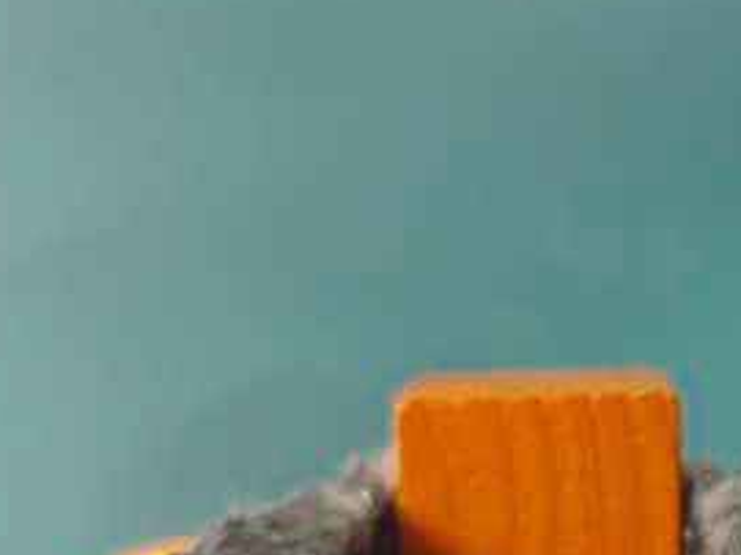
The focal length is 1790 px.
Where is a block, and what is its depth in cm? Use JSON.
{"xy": [539, 520], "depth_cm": 14.1}
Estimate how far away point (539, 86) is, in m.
0.379
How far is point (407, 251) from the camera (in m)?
0.368
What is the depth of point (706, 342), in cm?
36.5
